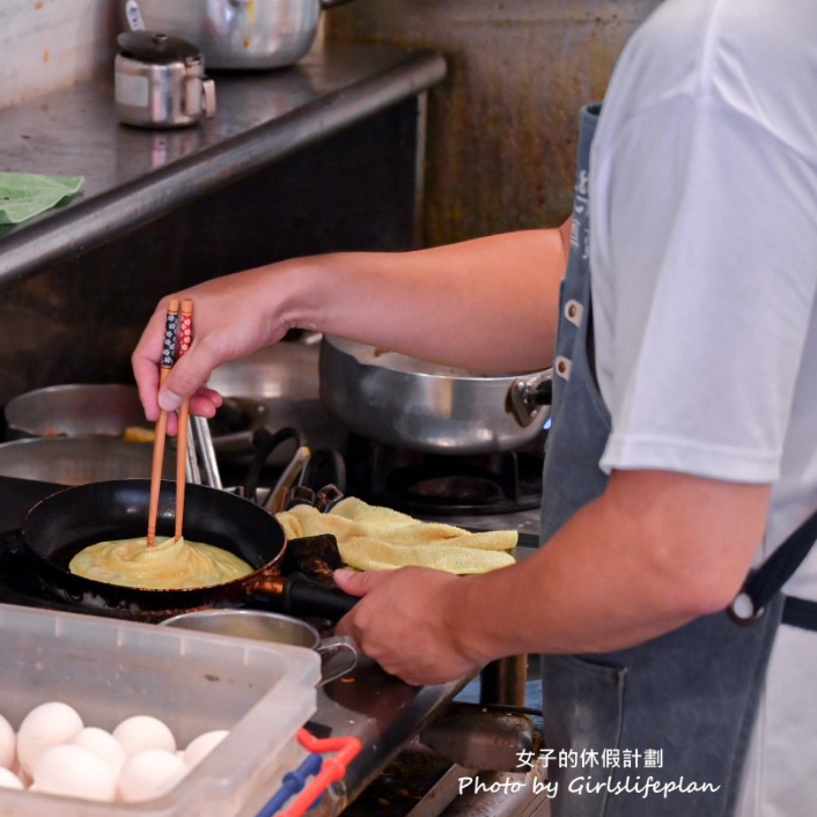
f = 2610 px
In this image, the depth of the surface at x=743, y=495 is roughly 1.75 m.
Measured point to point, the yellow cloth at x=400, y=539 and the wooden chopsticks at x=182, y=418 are 0.27 m apart.
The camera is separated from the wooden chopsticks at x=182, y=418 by 2.29 m.
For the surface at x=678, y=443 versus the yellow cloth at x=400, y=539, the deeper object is the yellow cloth at x=400, y=539.
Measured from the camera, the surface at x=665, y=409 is 1.73 m away.
